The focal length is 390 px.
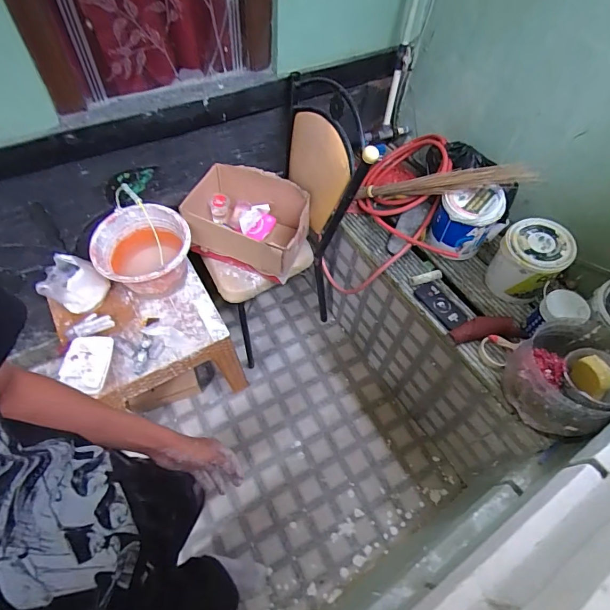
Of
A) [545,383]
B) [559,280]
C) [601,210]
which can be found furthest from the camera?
[559,280]

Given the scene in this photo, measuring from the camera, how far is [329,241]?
1.412 m

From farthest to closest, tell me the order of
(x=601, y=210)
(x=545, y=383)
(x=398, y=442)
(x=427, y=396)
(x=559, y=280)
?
(x=398, y=442)
(x=427, y=396)
(x=559, y=280)
(x=601, y=210)
(x=545, y=383)

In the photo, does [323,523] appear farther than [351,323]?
No

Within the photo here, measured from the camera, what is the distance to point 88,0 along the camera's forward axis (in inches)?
32.84

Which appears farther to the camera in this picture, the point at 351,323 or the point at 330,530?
the point at 351,323

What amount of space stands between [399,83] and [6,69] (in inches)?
43.20

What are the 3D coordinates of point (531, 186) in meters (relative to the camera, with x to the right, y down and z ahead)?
(0.666, -0.349, 1.144)

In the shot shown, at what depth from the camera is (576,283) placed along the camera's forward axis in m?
1.235

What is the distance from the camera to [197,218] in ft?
3.784

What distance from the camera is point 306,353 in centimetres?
170.8

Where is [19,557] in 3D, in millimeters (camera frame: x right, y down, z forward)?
(-223, 198, 304)

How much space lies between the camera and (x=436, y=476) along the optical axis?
1456 millimetres

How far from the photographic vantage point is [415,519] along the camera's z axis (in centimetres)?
137.7

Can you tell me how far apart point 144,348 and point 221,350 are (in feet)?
0.732

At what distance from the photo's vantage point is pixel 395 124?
1513mm

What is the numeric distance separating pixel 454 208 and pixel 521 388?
54.4 cm

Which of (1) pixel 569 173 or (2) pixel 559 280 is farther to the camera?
(2) pixel 559 280

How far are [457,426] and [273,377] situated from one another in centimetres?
72.7

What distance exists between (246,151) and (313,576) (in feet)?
4.655

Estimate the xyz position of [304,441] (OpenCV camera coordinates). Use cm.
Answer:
(-0.1, 52.8, 150.1)

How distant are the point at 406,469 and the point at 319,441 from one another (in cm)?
34.6

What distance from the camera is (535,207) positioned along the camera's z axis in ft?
3.840
